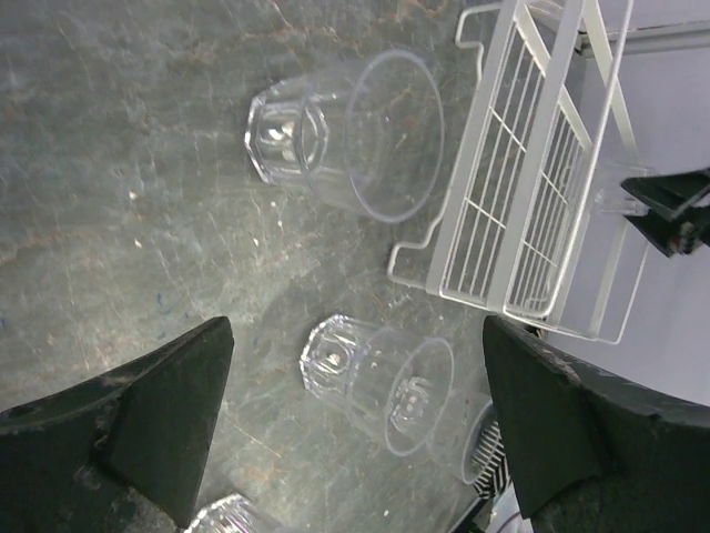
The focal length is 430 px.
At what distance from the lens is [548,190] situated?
654 millimetres

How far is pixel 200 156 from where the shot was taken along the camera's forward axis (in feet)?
0.766

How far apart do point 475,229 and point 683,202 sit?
0.243 m

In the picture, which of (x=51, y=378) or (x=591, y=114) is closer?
(x=51, y=378)

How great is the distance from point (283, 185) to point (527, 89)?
398 millimetres

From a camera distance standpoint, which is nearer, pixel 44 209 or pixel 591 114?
pixel 44 209

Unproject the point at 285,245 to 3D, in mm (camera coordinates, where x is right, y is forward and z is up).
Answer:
(-51, 292, 13)

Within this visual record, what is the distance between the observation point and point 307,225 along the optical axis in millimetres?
304

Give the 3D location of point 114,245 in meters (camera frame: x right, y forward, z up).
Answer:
(-0.121, 0.210, 0.010)

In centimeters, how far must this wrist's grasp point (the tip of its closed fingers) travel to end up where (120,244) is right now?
13.6

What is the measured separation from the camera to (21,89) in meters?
0.171

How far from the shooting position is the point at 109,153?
20.0 cm

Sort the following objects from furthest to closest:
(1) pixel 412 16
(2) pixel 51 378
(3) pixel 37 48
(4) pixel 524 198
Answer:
(1) pixel 412 16 → (4) pixel 524 198 → (2) pixel 51 378 → (3) pixel 37 48

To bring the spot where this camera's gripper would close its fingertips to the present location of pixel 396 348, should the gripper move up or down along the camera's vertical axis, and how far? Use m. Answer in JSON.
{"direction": "down", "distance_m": 0.035}

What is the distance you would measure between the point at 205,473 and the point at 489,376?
22.4cm

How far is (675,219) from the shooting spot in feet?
1.710

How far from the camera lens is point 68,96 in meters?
0.183

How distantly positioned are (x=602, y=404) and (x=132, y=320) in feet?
0.721

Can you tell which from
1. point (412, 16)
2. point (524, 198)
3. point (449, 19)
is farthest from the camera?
point (449, 19)

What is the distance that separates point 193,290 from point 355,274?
141 millimetres

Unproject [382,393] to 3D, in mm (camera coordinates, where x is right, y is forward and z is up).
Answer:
(13, 272, -80)

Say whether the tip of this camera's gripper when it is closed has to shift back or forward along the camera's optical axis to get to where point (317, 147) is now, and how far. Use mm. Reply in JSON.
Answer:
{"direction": "forward", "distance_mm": 60}

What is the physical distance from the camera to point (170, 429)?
0.099 meters

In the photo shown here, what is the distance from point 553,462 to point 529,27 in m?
0.404

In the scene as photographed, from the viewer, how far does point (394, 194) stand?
0.255 metres

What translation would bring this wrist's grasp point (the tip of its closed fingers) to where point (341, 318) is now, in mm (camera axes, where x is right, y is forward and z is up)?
(-14, 193, -22)

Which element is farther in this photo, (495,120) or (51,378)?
(495,120)
